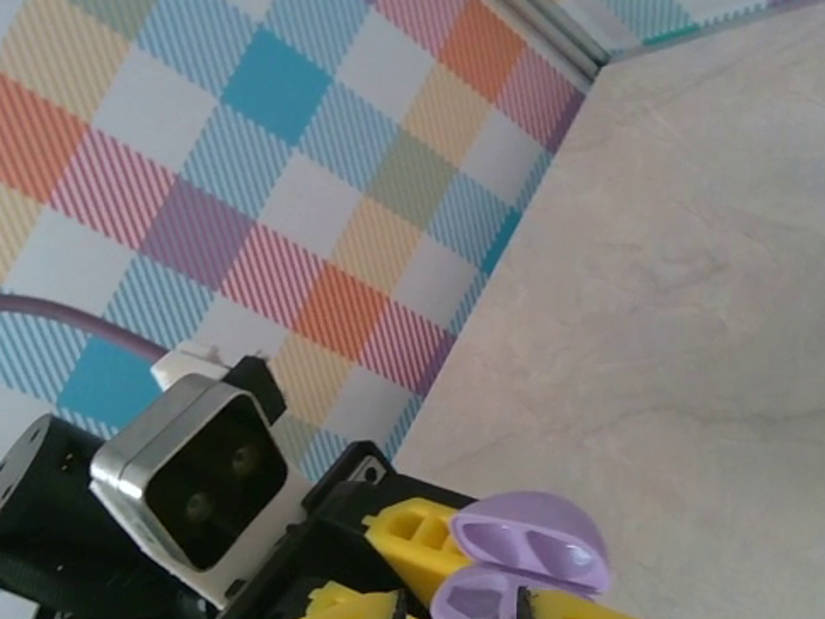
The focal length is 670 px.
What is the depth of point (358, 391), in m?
0.804
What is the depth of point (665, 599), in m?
0.413
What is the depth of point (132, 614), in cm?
27.5
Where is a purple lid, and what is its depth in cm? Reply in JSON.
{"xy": [532, 532], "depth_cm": 16.6}
